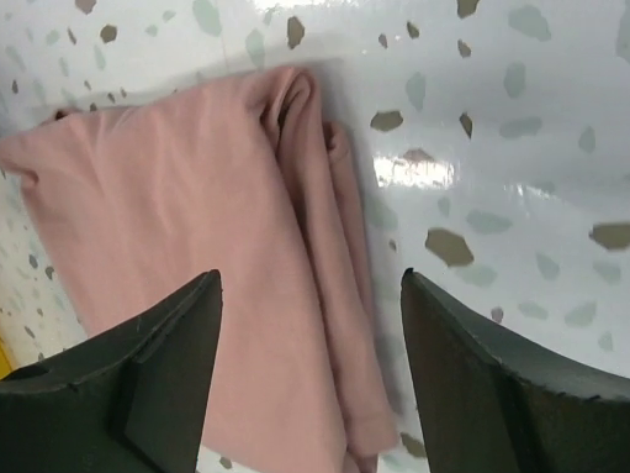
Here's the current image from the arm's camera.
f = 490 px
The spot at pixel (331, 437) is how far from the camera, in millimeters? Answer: Depth: 240 millimeters.
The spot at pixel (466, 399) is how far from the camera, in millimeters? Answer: Depth: 87 millimeters.
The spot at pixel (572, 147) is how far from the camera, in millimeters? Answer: Depth: 162 millimeters.
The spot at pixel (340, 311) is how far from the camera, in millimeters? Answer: Depth: 218 millimeters.
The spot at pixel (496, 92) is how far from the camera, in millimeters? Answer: Depth: 166 millimeters.
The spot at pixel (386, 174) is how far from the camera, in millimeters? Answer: Depth: 202 millimeters.
